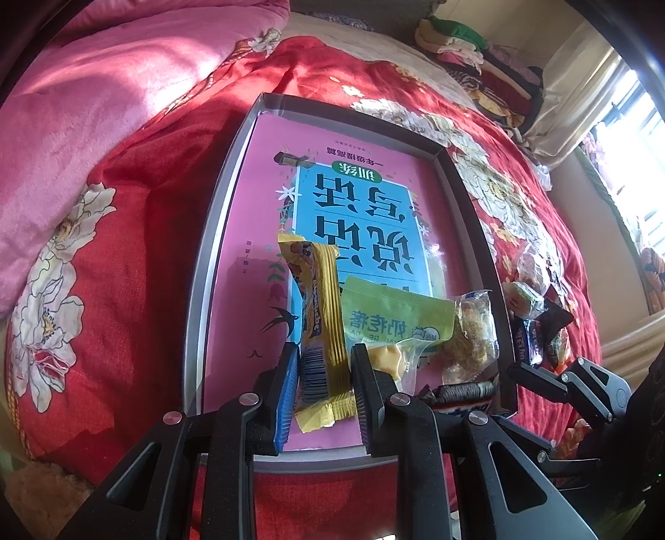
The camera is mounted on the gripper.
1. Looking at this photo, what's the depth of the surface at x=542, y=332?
Maybe 210 millimetres.
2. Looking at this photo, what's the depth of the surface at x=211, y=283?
Maybe 145 millimetres.
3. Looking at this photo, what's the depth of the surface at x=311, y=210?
Maybe 191 millimetres.
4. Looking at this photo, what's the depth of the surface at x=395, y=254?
Maybe 199 millimetres.
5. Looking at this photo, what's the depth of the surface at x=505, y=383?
Maybe 161 millimetres.
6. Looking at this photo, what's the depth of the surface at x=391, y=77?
Maybe 426 millimetres.
